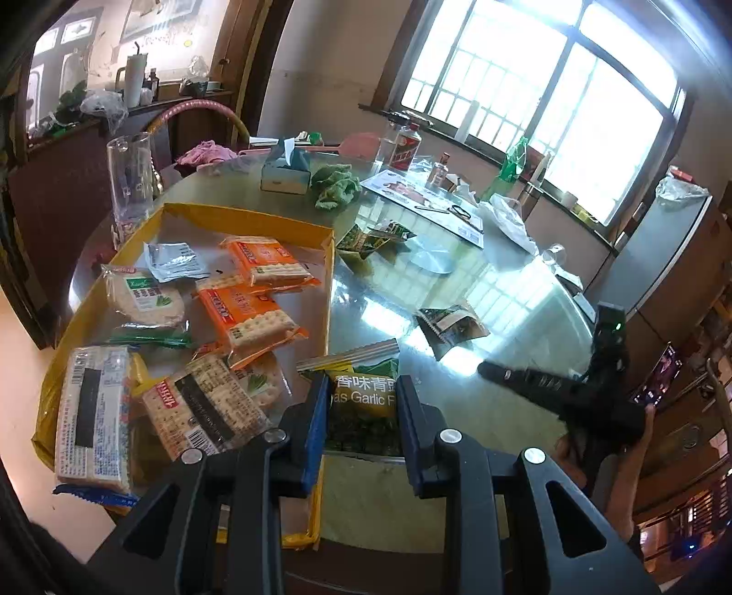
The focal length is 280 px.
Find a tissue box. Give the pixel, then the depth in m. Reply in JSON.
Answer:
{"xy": [286, 175], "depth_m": 0.416}

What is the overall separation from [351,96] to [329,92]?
0.482 ft

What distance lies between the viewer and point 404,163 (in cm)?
80.0

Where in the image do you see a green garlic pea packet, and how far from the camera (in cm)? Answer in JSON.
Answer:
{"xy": [363, 397], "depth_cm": 10.5}

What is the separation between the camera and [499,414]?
27.9cm

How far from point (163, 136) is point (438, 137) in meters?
1.41

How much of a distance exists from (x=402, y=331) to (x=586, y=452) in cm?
23.2

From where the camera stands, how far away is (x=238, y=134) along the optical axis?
124.4 centimetres

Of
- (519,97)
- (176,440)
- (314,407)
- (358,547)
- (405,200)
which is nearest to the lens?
(314,407)

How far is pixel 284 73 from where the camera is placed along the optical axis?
124.8 cm

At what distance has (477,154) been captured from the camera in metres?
1.32

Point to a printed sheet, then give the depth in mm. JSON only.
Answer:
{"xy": [421, 198], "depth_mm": 636}

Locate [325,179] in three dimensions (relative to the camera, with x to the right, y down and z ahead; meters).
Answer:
(-0.067, -0.235, 0.467)

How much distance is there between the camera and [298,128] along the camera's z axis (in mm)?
1500

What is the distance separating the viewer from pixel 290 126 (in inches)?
58.92

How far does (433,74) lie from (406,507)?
1901 millimetres

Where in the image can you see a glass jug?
(130,175)

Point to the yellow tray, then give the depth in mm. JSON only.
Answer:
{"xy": [249, 214], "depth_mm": 286}

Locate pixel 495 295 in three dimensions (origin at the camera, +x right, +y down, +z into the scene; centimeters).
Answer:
(23.0, -2.5, 45.3)

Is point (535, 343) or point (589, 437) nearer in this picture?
point (589, 437)

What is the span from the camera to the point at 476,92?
1.20 m

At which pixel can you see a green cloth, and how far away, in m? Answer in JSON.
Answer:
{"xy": [336, 187], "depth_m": 0.442}

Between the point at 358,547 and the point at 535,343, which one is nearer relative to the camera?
the point at 358,547
